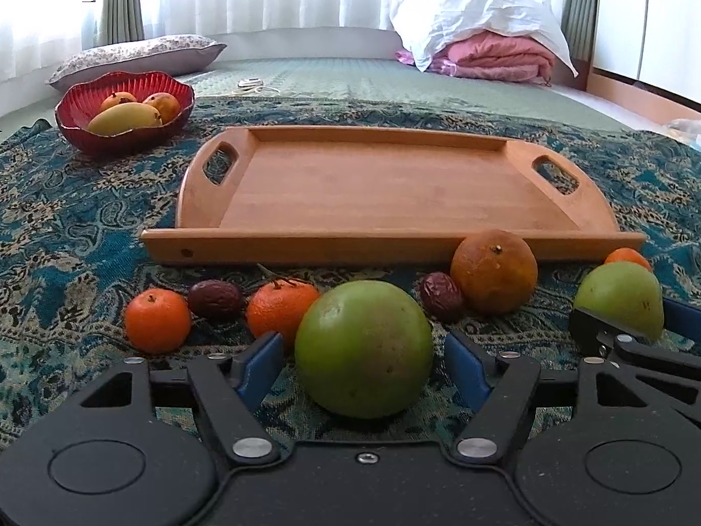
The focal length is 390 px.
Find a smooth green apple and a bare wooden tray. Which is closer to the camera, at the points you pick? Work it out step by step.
Smooth green apple: at (364, 349), depth ≈ 12.6 cm
Bare wooden tray: at (380, 188), depth ≈ 33.9 cm
Comparison: 12.6 < 33.9
Closer to the camera: smooth green apple
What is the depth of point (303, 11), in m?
1.473
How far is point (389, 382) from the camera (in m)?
0.127
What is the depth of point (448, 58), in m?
1.310
